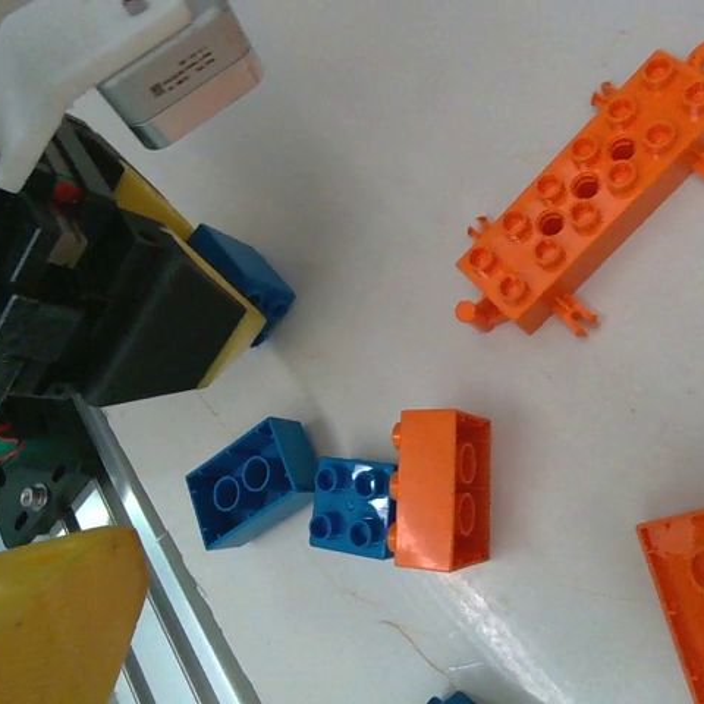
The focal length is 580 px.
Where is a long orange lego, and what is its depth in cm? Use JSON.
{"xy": [657, 128], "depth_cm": 17.7}
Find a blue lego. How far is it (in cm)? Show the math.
Pixel: (257, 480)
Edges: (198, 518), (311, 446)
Size in the image = √((311 - 198)² + (518 - 446)²) = 134 px
Physical size ≈ 5.2 cm
Depth = focal length × physical size / size in the image = 580 × 5.2 / 134 = 22.5 cm
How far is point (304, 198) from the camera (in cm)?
26.5
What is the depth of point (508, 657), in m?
0.18
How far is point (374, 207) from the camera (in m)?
0.25
